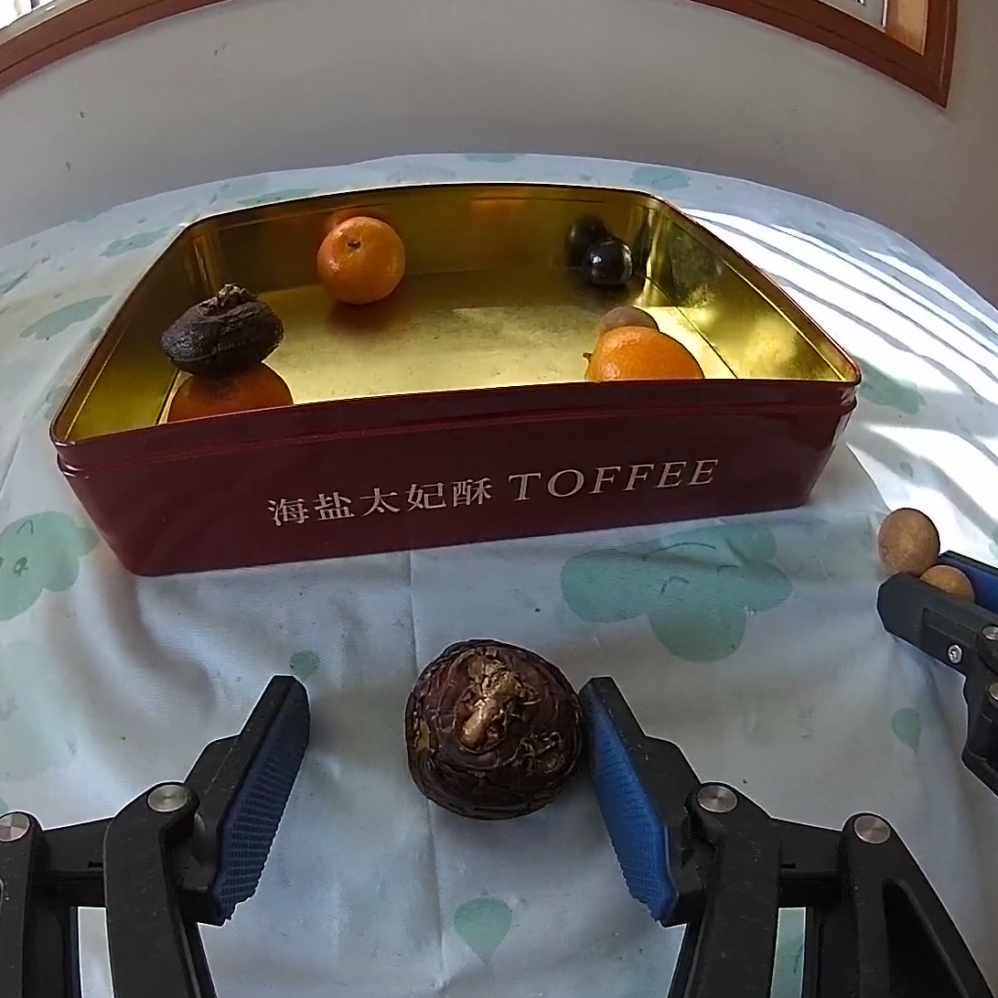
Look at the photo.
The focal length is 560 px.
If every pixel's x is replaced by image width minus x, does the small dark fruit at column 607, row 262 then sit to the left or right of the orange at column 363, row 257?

left

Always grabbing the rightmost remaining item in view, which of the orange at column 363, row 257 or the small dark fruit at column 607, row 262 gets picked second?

the orange

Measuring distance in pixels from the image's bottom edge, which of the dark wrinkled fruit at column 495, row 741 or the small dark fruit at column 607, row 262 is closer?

the dark wrinkled fruit

